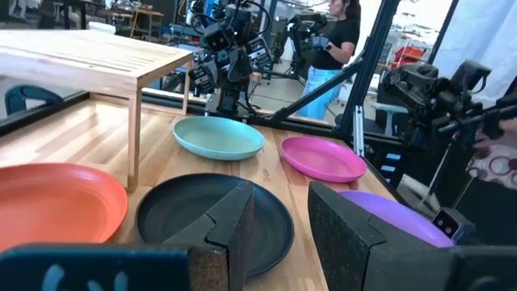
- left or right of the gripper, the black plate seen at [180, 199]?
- Looks like left.
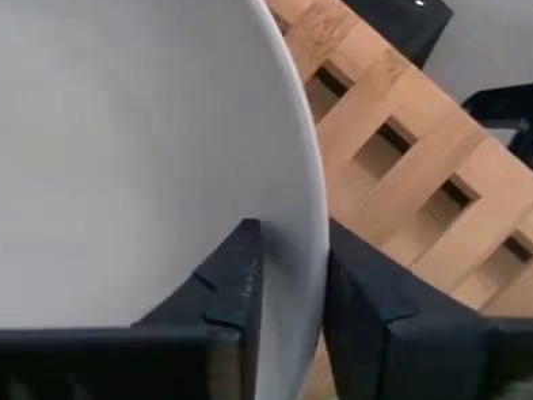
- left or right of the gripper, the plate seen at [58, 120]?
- Looks like left.
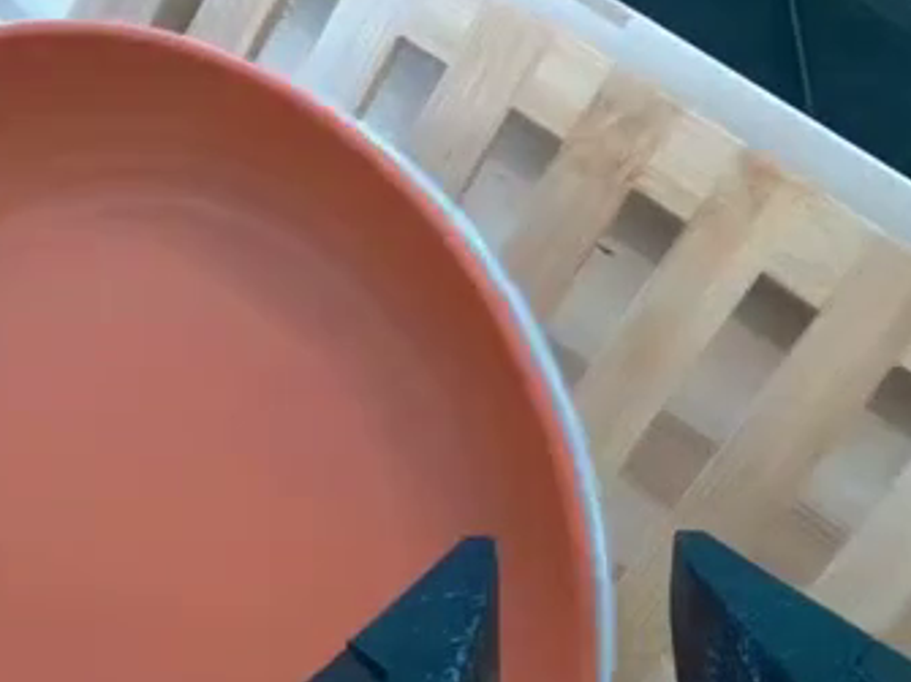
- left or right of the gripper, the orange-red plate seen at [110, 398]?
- Looks like left.
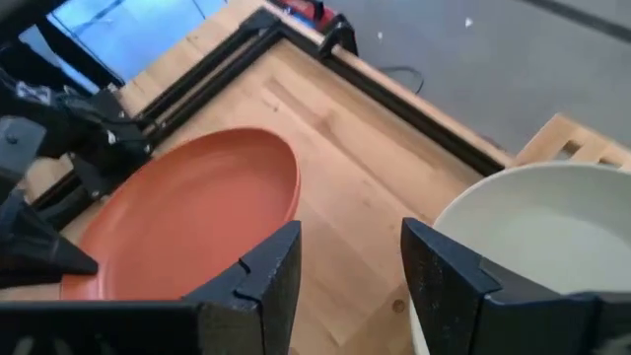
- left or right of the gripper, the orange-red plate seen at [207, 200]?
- Looks like left.
